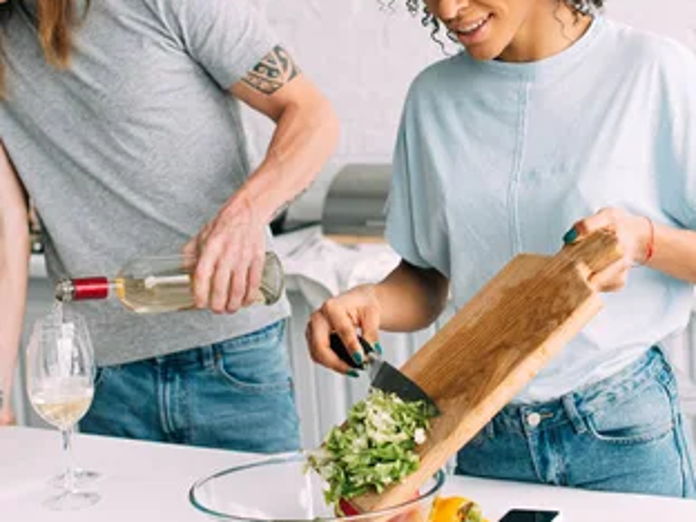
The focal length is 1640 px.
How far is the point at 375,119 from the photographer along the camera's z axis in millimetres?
3995

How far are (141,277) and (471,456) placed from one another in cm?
57

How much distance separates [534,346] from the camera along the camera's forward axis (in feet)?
5.70

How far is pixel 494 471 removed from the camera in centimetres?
205

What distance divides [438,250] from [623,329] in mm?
272

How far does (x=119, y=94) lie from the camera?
2.55 metres

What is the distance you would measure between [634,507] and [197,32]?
3.50 feet

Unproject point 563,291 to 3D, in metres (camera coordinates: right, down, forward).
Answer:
(0.23, 0.03, 1.75)

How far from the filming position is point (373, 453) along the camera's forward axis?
1727 millimetres

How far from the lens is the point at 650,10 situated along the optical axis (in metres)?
3.62

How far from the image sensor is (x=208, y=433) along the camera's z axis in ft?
8.31

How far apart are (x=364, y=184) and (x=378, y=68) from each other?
0.38 metres

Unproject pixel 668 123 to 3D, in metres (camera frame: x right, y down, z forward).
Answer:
(0.38, -0.16, 1.96)

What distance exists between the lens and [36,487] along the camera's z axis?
2.20 m

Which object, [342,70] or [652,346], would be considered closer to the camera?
[652,346]

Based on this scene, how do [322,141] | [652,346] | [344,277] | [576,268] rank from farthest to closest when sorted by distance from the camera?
[344,277]
[322,141]
[652,346]
[576,268]

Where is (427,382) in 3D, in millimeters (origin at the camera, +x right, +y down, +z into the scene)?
(91, 140, 1902)

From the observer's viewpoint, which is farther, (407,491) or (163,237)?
(163,237)

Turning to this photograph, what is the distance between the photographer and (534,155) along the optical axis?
201 centimetres

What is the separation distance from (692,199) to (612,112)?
142mm

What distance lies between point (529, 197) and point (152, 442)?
0.74m

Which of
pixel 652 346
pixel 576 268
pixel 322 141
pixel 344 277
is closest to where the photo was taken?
pixel 576 268

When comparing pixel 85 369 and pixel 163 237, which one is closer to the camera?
pixel 85 369
